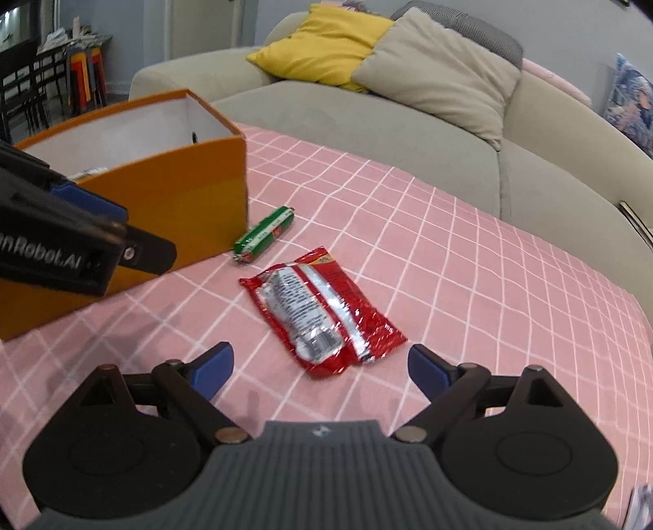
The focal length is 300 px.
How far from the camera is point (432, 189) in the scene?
442 millimetres

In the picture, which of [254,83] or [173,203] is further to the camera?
[254,83]

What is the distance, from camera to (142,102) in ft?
0.954

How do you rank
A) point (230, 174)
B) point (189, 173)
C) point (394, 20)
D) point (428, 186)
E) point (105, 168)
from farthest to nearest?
point (394, 20), point (428, 186), point (105, 168), point (230, 174), point (189, 173)

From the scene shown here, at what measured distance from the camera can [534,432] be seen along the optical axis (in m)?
0.048

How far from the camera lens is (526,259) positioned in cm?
34.9

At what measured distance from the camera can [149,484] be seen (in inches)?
1.47

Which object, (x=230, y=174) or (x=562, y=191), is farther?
(x=562, y=191)

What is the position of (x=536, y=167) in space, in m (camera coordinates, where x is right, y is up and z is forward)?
(0.570, 0.290, 0.633)

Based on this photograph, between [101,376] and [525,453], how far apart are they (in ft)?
0.361

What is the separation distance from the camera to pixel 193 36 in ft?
5.679

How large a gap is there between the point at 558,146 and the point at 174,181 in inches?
43.85

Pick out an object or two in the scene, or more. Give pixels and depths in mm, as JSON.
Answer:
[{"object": "crinkly red foil snack packet", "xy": [320, 308], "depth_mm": 224}]

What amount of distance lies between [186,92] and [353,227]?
0.923ft

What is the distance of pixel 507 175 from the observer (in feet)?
1.814

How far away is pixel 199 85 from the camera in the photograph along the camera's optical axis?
25.65 inches

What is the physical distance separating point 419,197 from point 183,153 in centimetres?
32.0

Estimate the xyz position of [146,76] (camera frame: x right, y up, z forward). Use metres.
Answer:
(-0.502, 0.567, 0.622)
